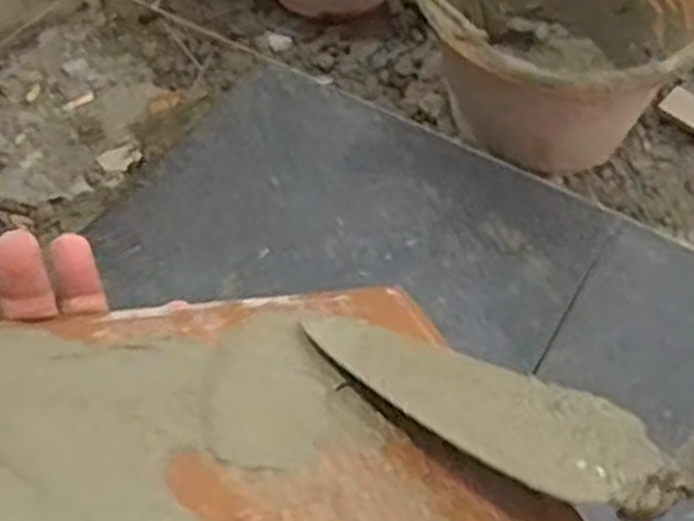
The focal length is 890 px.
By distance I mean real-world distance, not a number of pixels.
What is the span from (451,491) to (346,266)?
45.1 cm

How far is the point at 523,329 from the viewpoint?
29.61 inches

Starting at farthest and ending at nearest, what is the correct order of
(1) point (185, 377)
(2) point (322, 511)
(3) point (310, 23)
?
(3) point (310, 23), (1) point (185, 377), (2) point (322, 511)

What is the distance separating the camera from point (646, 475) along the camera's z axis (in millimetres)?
326

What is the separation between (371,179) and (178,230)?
188mm

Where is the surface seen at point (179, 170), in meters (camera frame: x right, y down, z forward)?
(-0.160, -0.086, 0.850)

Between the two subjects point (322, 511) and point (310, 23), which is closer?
point (322, 511)

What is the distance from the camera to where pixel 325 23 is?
1.079m

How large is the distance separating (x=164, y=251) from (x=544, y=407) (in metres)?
0.491

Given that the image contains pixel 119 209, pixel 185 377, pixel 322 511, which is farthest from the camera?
pixel 119 209

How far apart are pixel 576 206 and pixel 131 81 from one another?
1.712 ft

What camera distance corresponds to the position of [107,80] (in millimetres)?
1019

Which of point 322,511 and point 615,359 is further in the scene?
point 615,359

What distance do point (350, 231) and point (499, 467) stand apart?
19.64 inches

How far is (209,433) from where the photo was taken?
34.2cm

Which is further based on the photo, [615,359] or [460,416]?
[615,359]

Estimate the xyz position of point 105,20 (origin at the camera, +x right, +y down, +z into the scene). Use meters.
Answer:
(-0.296, -0.295, 1.081)

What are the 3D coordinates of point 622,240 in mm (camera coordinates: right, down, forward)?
(248, -18, 806)

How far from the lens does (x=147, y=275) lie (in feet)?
2.528

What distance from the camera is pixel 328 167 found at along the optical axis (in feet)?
2.805

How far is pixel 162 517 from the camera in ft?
0.996

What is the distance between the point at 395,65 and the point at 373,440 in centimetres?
75.2

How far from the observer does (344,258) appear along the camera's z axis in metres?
0.793
